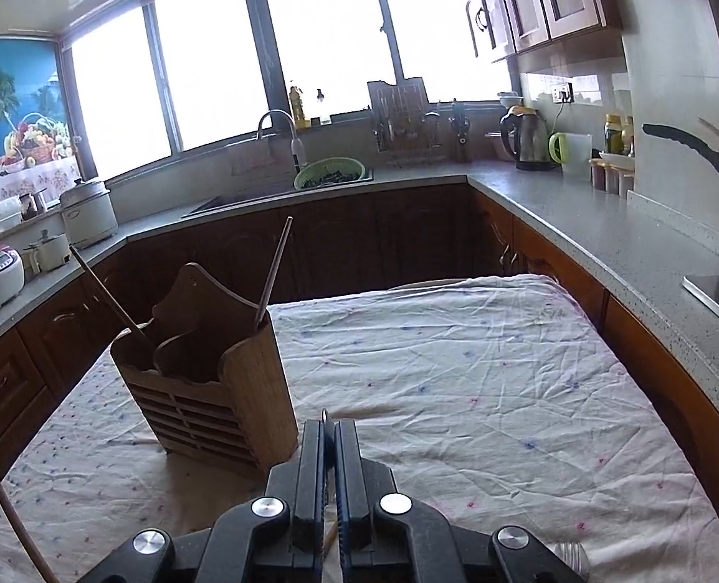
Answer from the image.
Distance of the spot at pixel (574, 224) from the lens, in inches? 26.8 in
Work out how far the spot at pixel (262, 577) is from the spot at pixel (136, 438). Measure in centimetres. 40.5 cm
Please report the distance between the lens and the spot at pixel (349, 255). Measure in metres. 1.474 m
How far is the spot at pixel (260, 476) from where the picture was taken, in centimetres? 29.9 cm
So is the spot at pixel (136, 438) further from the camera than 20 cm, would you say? yes
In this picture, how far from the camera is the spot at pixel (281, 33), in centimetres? 175.3 cm
